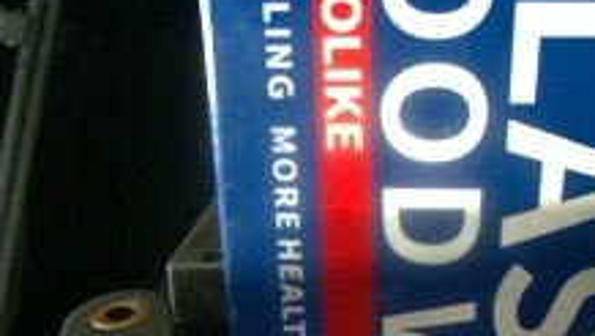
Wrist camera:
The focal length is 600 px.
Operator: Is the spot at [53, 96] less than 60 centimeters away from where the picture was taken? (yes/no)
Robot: no
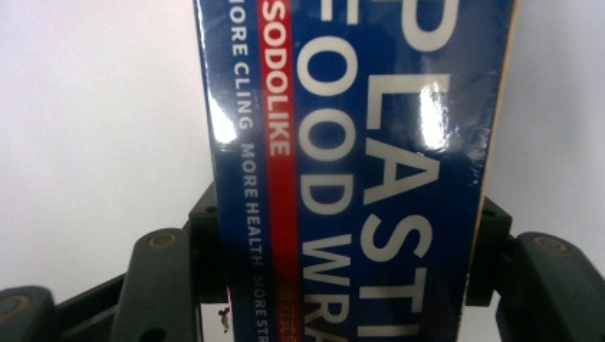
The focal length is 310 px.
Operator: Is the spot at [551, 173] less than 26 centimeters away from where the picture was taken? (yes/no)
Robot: yes
